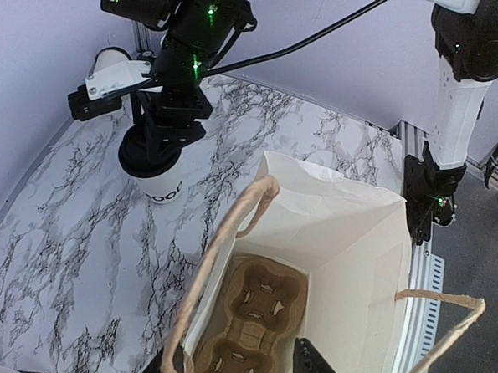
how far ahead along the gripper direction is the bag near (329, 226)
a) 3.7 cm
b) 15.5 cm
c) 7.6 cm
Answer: b
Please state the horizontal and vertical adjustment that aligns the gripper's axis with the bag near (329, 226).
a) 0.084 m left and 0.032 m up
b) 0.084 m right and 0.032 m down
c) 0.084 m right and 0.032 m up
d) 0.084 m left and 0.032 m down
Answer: b
